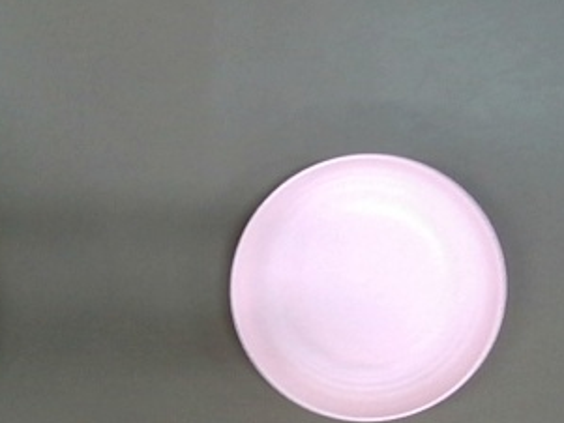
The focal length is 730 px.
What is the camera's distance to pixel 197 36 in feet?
1.74

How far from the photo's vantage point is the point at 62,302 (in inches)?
22.10

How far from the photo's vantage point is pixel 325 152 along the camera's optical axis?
1.749ft

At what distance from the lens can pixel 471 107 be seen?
0.52m

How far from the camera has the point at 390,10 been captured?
518 mm

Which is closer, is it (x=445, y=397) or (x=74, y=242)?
(x=445, y=397)

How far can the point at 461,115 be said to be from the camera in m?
0.52

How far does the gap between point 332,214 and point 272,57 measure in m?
0.12

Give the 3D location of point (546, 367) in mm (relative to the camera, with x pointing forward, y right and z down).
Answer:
(539, 201, 119)

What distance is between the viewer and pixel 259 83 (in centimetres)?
53.1

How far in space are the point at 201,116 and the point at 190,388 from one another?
0.21 meters

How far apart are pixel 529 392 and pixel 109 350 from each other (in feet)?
1.06

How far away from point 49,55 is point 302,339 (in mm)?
279

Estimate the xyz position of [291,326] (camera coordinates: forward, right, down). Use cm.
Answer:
(53.9, 0.7, 8.6)

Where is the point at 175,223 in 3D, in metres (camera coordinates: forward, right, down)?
(0.548, -0.079, 0.009)

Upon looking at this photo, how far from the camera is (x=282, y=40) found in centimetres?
52.6

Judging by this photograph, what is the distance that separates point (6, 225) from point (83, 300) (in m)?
0.08

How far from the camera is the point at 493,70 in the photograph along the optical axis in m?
0.52

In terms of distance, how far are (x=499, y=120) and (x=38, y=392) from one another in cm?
40.8
